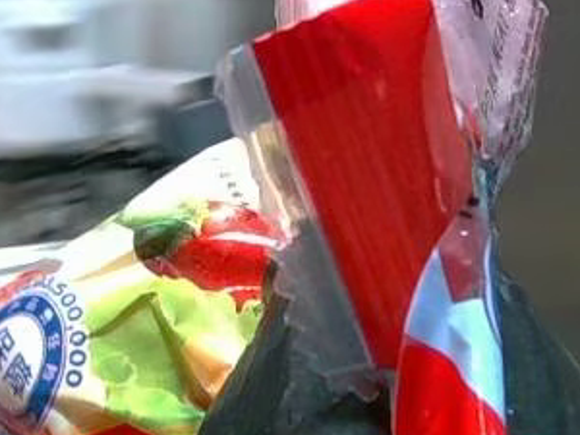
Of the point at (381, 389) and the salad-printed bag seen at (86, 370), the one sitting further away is the salad-printed bag seen at (86, 370).
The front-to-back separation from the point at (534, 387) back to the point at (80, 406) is 0.051 m.
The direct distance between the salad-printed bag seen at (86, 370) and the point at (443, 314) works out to 0.071 m.
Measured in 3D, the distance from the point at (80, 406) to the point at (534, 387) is 0.072 m.
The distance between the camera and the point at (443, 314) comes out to 0.060 m.
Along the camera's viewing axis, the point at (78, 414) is 0.114 m out.
